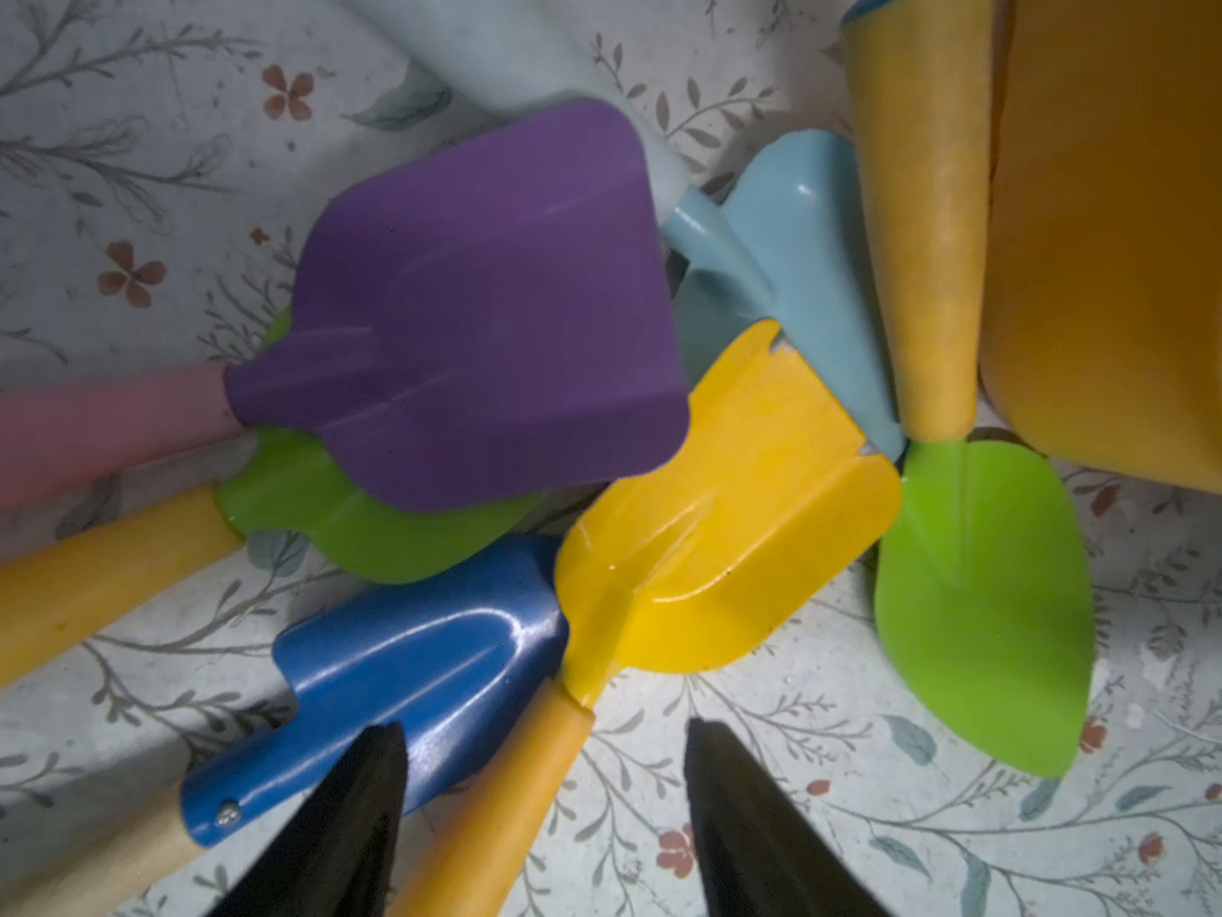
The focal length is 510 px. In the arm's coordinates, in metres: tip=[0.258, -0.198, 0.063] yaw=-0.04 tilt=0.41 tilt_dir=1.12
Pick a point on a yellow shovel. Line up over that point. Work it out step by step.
Yellow shovel: pixel (699, 552)
Where the gripper would land: (509, 643)
Offset right in the image ≈ 0.048 m
Offset up in the image ≈ 0.024 m
Image right, in the arm's axes = (cos(yaw), sin(yaw)) = (cos(-0.04), sin(-0.04)) = (0.999, -0.040)
Image up, in the arm's axes = (-sin(yaw), cos(yaw)) = (0.040, 0.999)
Move = offset right × image right + offset up × image up = 0.048 × (0.999, -0.040) + 0.024 × (0.040, 0.999) = (0.049, 0.022) m
Goal = tip + move = (0.258, -0.198) + (0.049, 0.022) = (0.307, -0.176) m
Distance to move = √(0.049² + 0.022²) = 0.054 m
Lined up before the move (within 0.02 m)? 0.054 ≥ 0.02, so no
